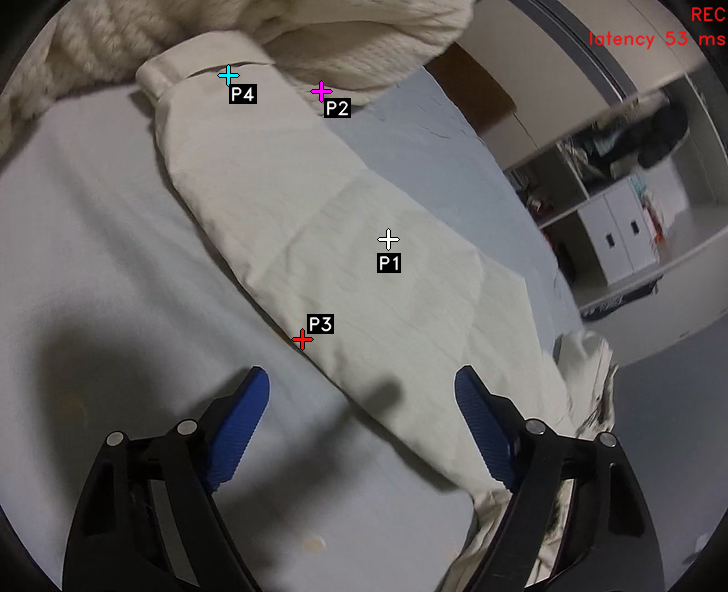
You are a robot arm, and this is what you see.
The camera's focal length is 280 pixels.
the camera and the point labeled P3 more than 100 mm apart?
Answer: Yep.
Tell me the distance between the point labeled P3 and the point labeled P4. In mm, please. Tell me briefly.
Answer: Just about 189 mm.
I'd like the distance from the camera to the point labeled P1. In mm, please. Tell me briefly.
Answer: I'd say 188 mm.
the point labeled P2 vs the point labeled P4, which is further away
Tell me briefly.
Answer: The point labeled P2 is the more distant one.
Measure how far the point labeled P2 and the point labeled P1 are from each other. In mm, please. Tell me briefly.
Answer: The distance is about 207 mm.
